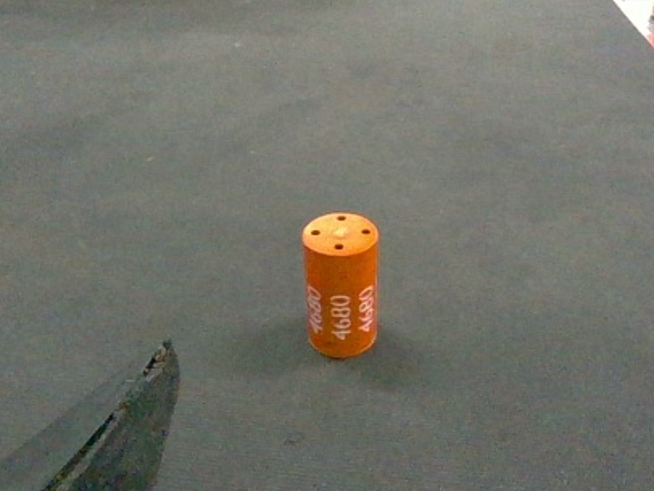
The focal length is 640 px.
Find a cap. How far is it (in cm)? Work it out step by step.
Location: (342, 285)
Endpoints: (340, 213), (340, 358)
Apparent size = 358 - 213 = 145 px
True size ≈ 9.1 cm
Distance = focal length · true size / apparent size = 640 · 9.1 / 145 = 40.2 cm
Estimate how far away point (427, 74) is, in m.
0.89
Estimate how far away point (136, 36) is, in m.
1.04
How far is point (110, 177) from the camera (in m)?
0.62
